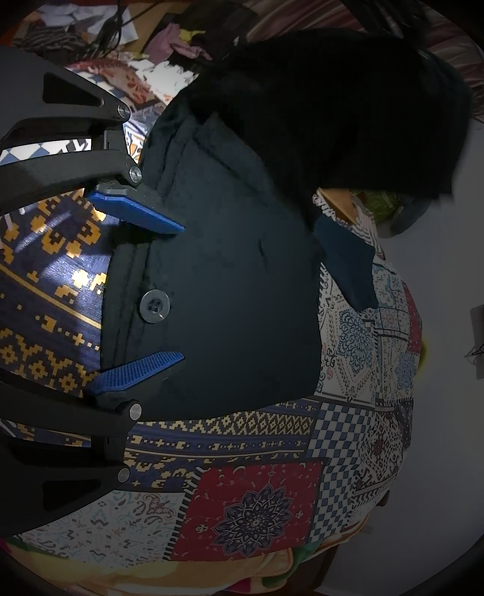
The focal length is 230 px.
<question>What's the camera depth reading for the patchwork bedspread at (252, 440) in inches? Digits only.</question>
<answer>8</answer>
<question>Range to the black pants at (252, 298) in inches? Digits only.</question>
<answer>7</answer>
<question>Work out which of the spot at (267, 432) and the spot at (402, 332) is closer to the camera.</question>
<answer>spot at (267, 432)</answer>
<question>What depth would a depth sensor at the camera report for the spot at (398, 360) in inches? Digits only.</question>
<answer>19</answer>
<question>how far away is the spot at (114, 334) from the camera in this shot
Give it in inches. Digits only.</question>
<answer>4</answer>
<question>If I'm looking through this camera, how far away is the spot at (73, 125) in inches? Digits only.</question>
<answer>2</answer>
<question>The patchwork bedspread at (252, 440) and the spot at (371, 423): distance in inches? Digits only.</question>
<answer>10</answer>
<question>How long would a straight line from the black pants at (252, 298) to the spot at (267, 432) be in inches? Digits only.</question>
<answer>6</answer>
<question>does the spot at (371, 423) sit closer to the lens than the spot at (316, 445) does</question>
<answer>no</answer>
